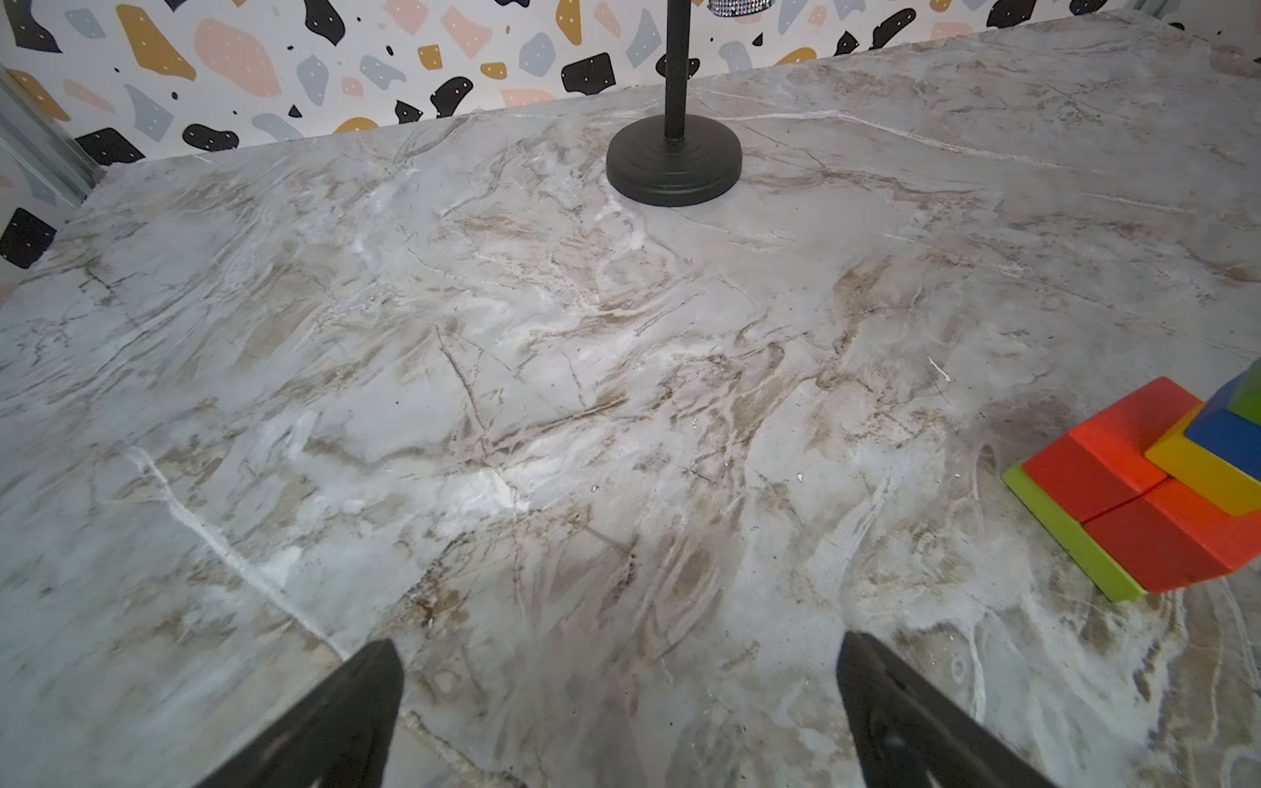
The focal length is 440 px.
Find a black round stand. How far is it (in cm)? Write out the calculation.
Pixel: (685, 171)
Opposite edges: (607, 160), (741, 160)
Size in the image = 741 - 607 = 134 px
Real size: about 11.0 cm
Depth = focal length * real size / size in the image = 440 * 11.0 / 134 = 36.1 cm
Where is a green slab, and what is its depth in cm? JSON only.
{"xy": [1114, 581], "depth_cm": 18.2}
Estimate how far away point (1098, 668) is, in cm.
17.4
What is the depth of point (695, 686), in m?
0.179
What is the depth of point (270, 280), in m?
0.331
